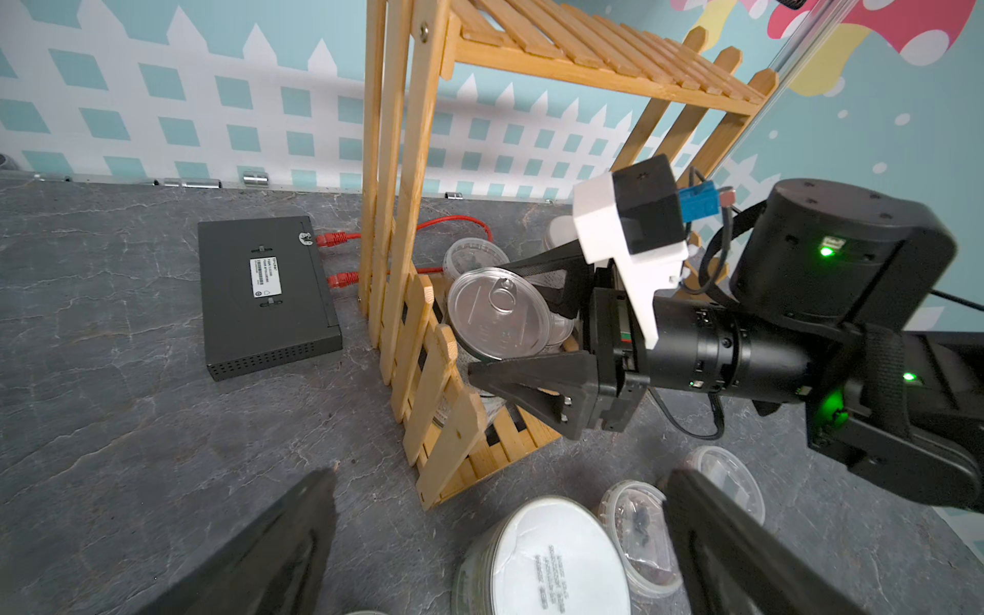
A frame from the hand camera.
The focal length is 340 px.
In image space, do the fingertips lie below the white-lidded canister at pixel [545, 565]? No
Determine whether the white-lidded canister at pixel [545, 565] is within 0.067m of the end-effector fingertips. No
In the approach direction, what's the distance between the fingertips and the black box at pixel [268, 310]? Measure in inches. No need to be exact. 8
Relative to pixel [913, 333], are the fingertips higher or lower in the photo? Lower
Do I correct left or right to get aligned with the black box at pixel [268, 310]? left
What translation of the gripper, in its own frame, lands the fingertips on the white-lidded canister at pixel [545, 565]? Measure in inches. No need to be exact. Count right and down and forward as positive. [1, 5, 2]
